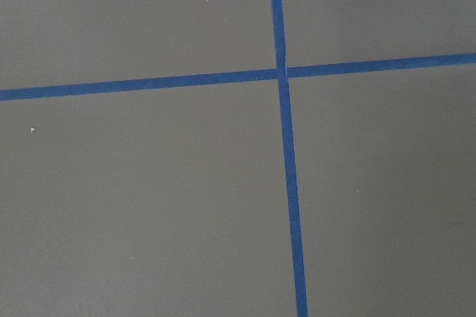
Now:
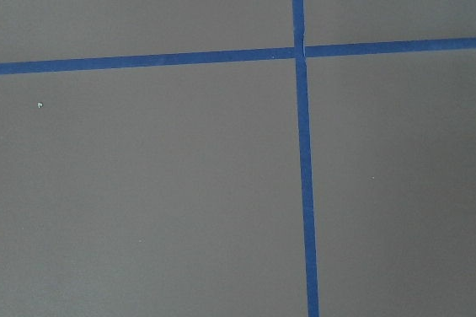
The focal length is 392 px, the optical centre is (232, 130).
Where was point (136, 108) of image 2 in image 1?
[126, 131]
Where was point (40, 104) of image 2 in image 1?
[32, 129]
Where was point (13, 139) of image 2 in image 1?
[8, 164]
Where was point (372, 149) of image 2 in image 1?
[355, 164]
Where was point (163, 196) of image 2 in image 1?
[154, 216]
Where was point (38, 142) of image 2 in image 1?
[31, 166]
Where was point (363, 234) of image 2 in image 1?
[349, 248]
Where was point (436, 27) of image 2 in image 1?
[412, 46]
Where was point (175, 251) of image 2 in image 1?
[167, 269]
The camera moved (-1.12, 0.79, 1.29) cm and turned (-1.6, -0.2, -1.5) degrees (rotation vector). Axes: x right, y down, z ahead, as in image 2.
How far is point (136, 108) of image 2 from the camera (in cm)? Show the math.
Match in image 1: (126, 131)
Lens distortion: small
Without the rotation = (126, 131) rotated by (1.6, 0.2, 1.5) degrees = (128, 117)
Parallax in y = 117 − 108 = 9 px, too small to triangulate
Estimated depth ≈ 35.0 cm
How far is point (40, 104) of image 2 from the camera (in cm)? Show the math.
Match in image 1: (32, 129)
Lens distortion: small
Without the rotation = (32, 129) rotated by (1.6, 0.2, 1.5) degrees = (34, 113)
Parallax in y = 113 − 104 = 9 px, too small to triangulate
Estimated depth ≈ 34.8 cm
